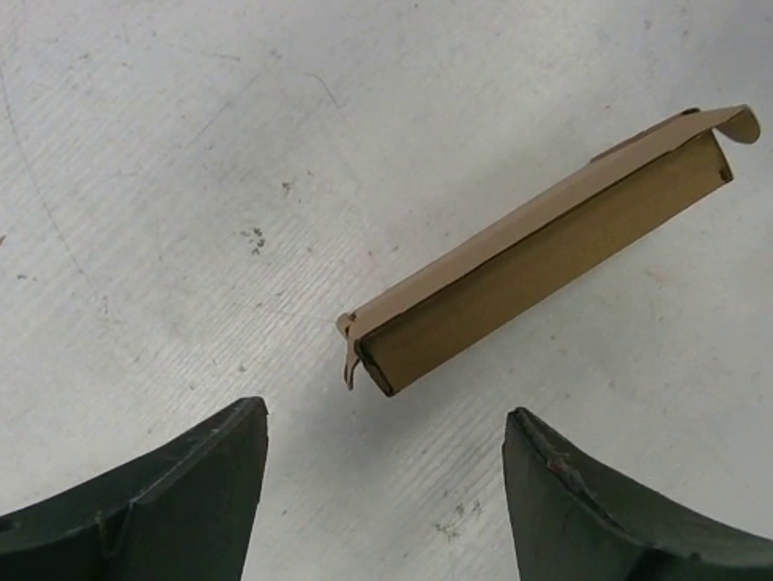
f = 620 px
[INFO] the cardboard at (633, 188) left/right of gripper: right
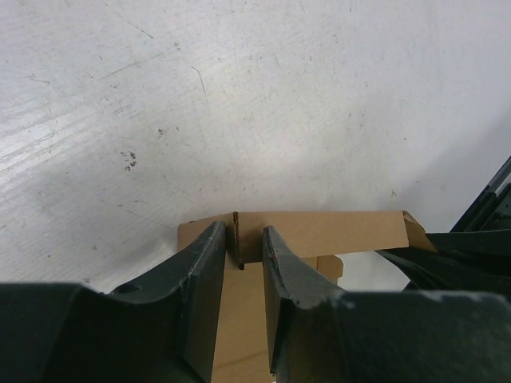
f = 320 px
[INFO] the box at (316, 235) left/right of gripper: right
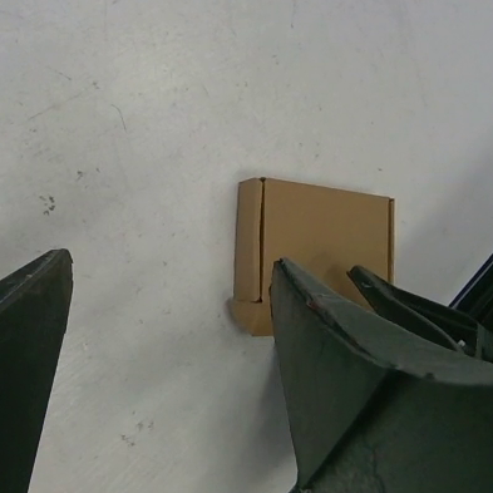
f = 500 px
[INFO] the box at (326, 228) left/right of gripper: right
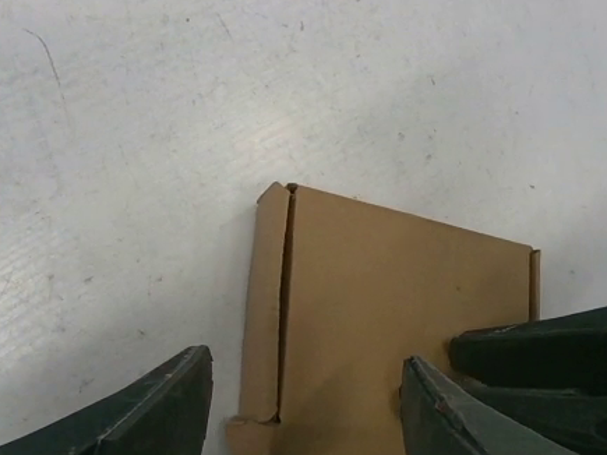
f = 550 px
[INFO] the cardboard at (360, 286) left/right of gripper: right
